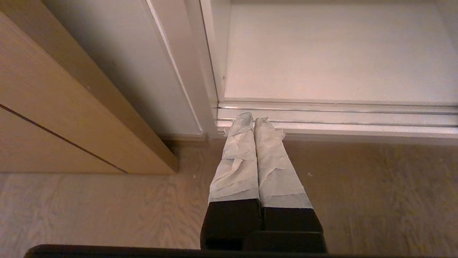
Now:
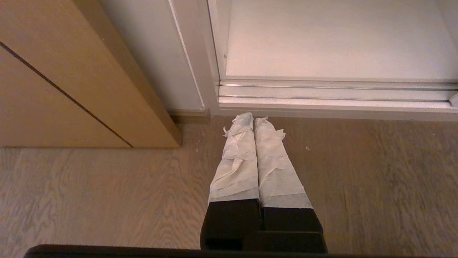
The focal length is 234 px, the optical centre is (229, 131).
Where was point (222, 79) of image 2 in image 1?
[220, 101]
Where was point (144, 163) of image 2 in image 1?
[139, 190]
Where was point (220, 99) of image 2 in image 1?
[218, 123]
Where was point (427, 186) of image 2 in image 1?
[436, 216]
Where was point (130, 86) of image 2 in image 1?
[120, 127]
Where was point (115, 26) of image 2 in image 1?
[103, 61]
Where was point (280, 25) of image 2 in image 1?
[281, 42]
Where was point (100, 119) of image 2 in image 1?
[90, 152]
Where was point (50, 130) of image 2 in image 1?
[38, 160]
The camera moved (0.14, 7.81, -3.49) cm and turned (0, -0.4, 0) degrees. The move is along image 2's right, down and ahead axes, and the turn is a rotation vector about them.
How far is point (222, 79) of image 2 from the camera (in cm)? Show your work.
Same point in image 1: (220, 101)
Lens distortion: small
Corrected for the turn = (220, 101) rotated by (0, 0.4, 0) degrees = (222, 101)
Shift in y = 101 - 79 = 22 px
Pixels from centre = 101 - 131 = -30 px
Depth = (focal length × move down - pixels from centre × move ahead) / shift = (234 × 7.81 - (-30) × (-3.49)) / 22 = (1827.54 - 104.7) / 22 = 1722.84 / 22 = 78.3 cm
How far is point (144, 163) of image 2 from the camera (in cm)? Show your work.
Same point in image 1: (139, 190)
Lens distortion: small
Corrected for the turn = (139, 190) rotated by (0, 0.4, 0) degrees = (141, 190)
Shift in y = 190 - 163 = 27 px
Pixels from centre = 190 - 131 = 59 px
Depth = (focal length × move down - pixels from centre × move ahead) / shift = (234 × 7.81 - 59 × (-3.49)) / 27 = (1827.54 - (-205.91)) / 27 = 2033.45 / 27 = 75.3 cm
